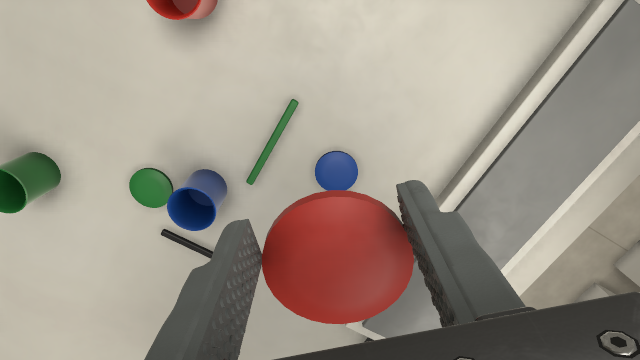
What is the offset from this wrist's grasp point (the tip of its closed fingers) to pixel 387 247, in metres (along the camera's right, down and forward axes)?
(0.023, 0.009, -0.006)

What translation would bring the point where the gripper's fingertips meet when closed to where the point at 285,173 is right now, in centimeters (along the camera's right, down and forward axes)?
(-5.3, -2.7, 39.2)

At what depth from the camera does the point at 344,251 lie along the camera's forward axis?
14.6 cm

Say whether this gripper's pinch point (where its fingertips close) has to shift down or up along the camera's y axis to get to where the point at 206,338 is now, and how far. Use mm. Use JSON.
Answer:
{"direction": "down", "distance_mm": 23}

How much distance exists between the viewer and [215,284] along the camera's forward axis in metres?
0.11

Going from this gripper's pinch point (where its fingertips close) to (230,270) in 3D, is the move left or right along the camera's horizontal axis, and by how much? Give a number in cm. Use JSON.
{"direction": "left", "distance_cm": 3.1}

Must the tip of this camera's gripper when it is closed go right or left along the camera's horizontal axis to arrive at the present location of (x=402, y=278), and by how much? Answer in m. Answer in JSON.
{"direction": "right", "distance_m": 0.031}

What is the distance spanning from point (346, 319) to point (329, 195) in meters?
0.06

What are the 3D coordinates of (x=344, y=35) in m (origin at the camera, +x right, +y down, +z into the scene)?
(0.031, -0.182, 0.472)

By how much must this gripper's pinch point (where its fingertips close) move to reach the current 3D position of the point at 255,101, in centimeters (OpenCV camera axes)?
(-8.9, -12.3, 35.3)

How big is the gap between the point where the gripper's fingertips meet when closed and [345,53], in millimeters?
375

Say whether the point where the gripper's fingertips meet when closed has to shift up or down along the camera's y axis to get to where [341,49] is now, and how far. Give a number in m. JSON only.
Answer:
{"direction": "up", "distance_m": 0.184}

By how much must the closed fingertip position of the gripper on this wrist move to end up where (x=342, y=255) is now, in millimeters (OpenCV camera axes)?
(6, 12, -5)

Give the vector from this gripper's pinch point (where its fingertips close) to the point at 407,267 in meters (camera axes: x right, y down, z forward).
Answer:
(0.033, 0.018, 0.000)

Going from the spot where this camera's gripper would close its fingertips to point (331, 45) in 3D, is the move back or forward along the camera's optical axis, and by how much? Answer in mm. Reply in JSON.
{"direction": "forward", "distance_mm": 325}

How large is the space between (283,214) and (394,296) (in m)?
0.06

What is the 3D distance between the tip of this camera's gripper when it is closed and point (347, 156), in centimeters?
37.9

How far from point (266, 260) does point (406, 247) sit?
5.6cm

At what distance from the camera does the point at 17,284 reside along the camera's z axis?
2.038 feet

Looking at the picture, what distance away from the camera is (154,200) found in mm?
550
